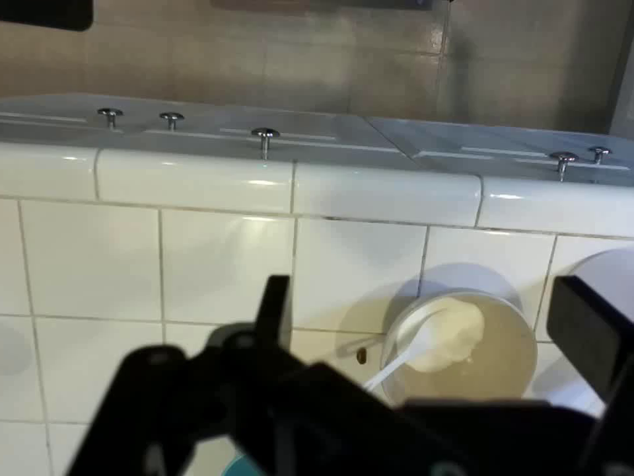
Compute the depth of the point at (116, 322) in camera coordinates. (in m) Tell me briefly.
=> The camera is separated from the point at (116, 322) by 0.424 m.
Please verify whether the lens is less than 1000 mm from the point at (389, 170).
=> Yes.
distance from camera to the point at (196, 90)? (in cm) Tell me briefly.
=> The range from the camera to the point at (196, 90) is 124.9 cm.
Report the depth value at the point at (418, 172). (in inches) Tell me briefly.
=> The camera is separated from the point at (418, 172) by 15.7 in.
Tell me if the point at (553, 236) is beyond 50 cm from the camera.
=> No.
